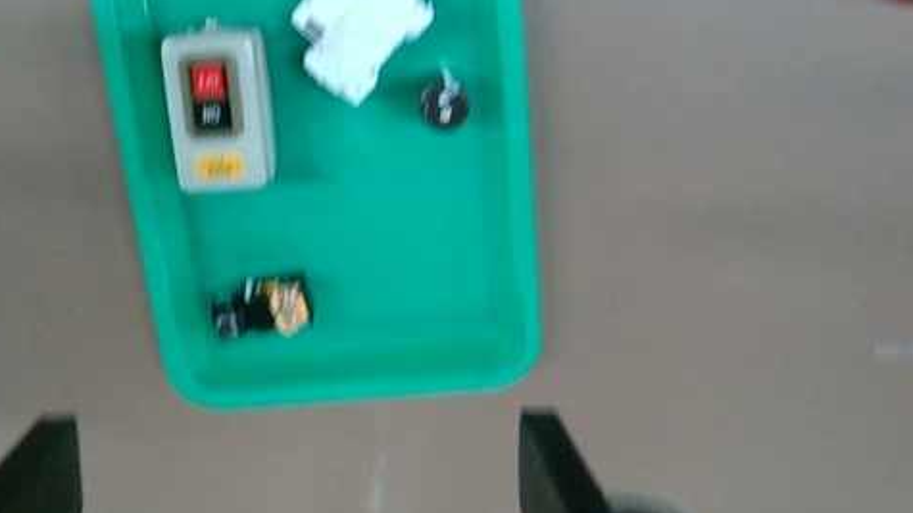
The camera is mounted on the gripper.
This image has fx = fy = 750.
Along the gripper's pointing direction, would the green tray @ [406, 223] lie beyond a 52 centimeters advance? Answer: no
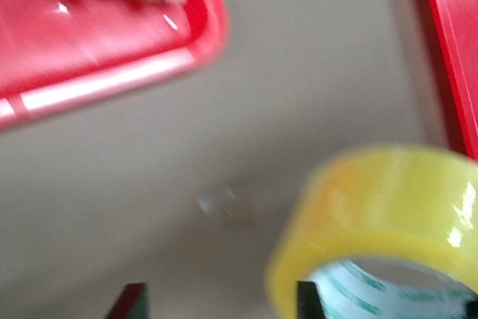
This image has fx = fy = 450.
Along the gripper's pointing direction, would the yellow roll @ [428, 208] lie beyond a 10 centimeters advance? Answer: no
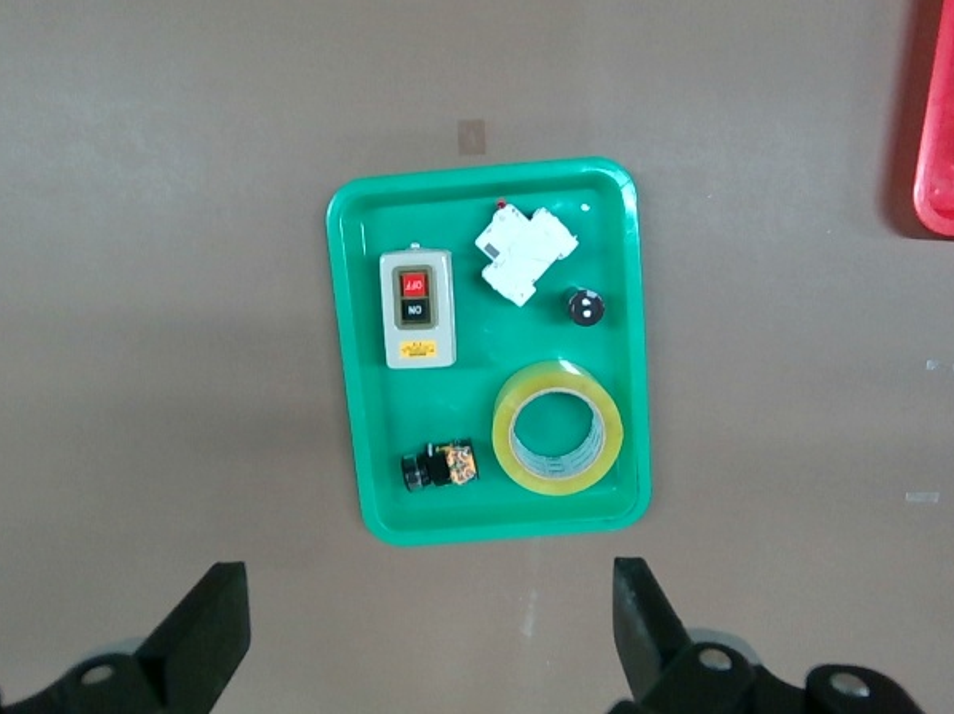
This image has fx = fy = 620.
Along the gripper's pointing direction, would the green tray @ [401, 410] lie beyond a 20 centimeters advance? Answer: yes
